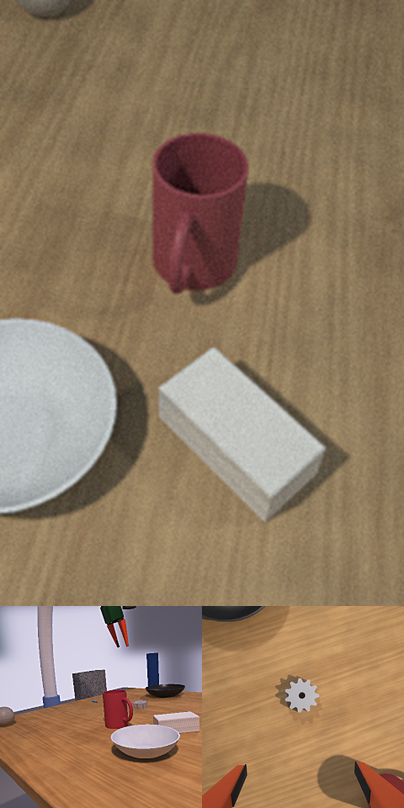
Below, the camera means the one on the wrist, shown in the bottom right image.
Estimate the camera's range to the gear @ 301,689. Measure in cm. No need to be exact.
33

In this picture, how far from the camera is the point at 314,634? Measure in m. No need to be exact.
0.35

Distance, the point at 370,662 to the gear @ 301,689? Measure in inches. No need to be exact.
5

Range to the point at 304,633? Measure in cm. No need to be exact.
35

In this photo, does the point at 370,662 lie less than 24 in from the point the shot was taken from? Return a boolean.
True

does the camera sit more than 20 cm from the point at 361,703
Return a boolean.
True

